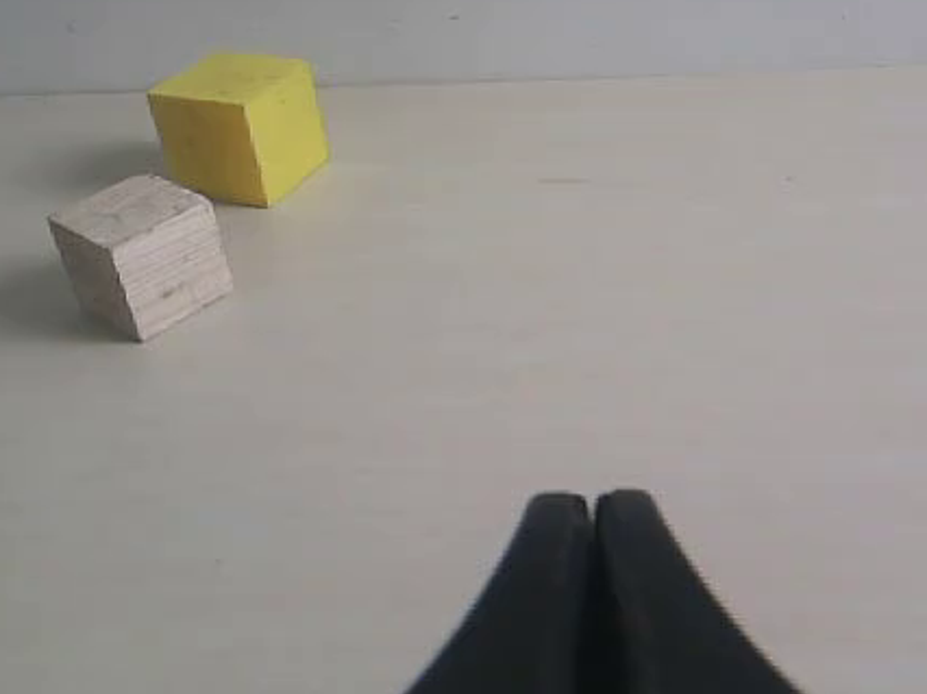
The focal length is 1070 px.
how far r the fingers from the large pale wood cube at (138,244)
about 38.6 cm
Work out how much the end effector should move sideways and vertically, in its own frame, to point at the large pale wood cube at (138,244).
left 18.3 cm, down 7.4 cm
